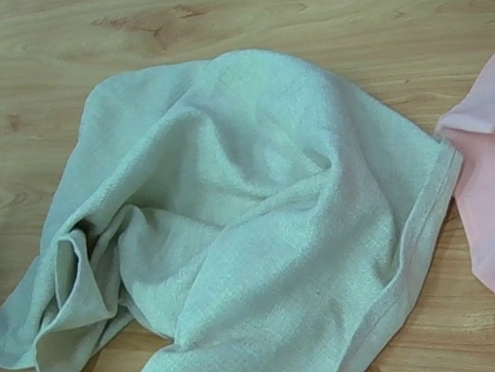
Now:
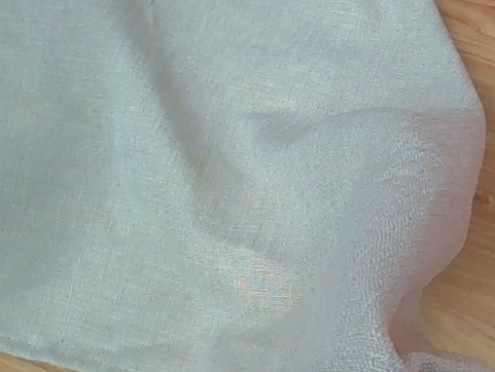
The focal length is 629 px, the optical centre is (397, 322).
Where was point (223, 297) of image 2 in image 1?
out of view
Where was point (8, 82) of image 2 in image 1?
[24, 365]
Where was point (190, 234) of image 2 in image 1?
out of view
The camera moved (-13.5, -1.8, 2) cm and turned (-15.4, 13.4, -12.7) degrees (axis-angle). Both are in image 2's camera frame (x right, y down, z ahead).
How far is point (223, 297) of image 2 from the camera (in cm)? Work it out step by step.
Same point in image 1: out of view, so can't triangulate
Depth by eye ~ 30.8 cm
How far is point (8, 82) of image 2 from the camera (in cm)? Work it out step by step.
Same point in image 1: (24, 365)
Lens distortion: too large to triangulate
Depth by eye ~ 33.0 cm
